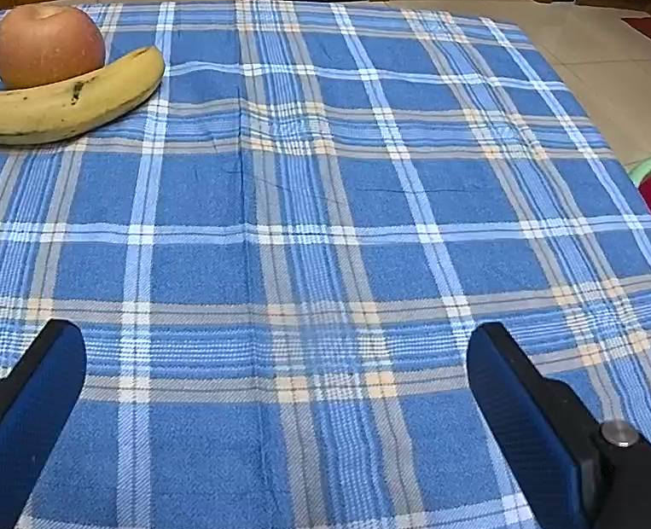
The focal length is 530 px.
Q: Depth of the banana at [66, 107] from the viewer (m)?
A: Roughly 0.267 metres.
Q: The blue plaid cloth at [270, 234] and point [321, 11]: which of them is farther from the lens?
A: Point [321, 11] sits farther back.
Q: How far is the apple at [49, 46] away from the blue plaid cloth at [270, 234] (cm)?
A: I get 18.0 centimetres.
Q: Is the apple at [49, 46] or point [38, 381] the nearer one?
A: The nearer one is point [38, 381].
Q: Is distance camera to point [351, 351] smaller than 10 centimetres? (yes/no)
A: no
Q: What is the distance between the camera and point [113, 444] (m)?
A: The camera is 0.191 metres from point [113, 444].
